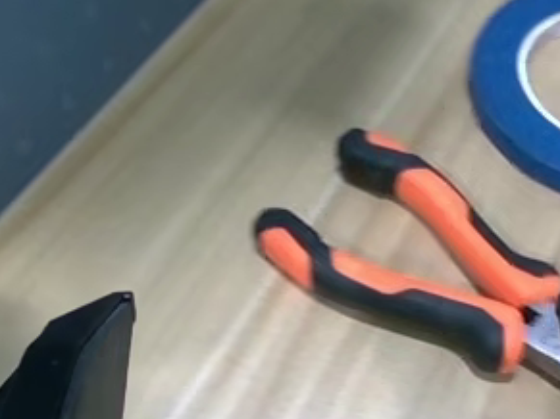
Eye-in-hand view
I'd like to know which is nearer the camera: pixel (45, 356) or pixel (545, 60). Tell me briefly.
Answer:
Pixel (45, 356) sits closer.
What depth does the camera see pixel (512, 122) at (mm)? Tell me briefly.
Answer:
306 millimetres from the camera.
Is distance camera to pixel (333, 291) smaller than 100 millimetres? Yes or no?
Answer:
No
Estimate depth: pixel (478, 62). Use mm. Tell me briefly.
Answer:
The depth is 330 millimetres.
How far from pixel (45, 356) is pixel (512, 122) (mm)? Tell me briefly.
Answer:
Roughly 246 millimetres in a straight line.
